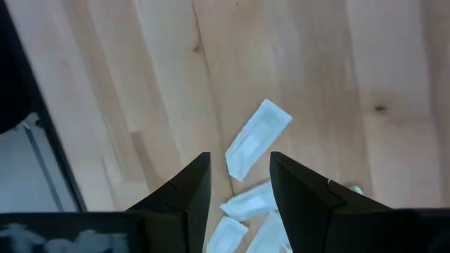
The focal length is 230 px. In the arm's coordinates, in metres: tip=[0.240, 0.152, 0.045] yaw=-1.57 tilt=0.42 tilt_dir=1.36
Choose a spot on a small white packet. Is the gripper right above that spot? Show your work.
Small white packet: pixel (264, 126)
Where the gripper would land: (270, 135)
Gap right in the picture ≈ -0.004 m
Gap up in the picture ≈ 0.005 m
Picture right, in the arm's axes = (cos(yaw), sin(yaw)) = (cos(-1.57), sin(-1.57)) = (0.001, -1.000)
Picture up, in the arm's axes = (-sin(yaw), cos(yaw)) = (1.000, 0.001)
Move = gap right · picture right + gap up · picture up = -0.004 · (0.001, -1.000) + 0.005 · (1.000, 0.001) = (0.005, 0.004) m
Goal = tip + move = (0.240, 0.152) + (0.005, 0.004) = (0.245, 0.156) m
Distance to move = √(0.005² + 0.004²) = 0.006 m
Lined up (within 0.02 m)? 0.006 < 0.02, so yes
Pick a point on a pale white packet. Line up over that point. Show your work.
Pale white packet: pixel (230, 231)
Where the gripper would land: (270, 135)
Gap right in the picture ≈ -0.028 m
Gap up in the picture ≈ -0.086 m
Picture right, in the arm's axes = (cos(yaw), sin(yaw)) = (cos(-1.57), sin(-1.57)) = (0.001, -1.000)
Picture up, in the arm's axes = (-sin(yaw), cos(yaw)) = (1.000, 0.001)
Move = gap right · picture right + gap up · picture up = -0.028 · (0.001, -1.000) + (-0.086) · (1.000, 0.001) = (-0.086, 0.028) m
Goal = tip + move = (0.240, 0.152) + (-0.086, 0.028) = (0.154, 0.180) m
Distance to move = √((-0.086)² + 0.028²) = 0.090 m
Lined up before the move (within 0.02 m)? 0.090 ≥ 0.02, so no
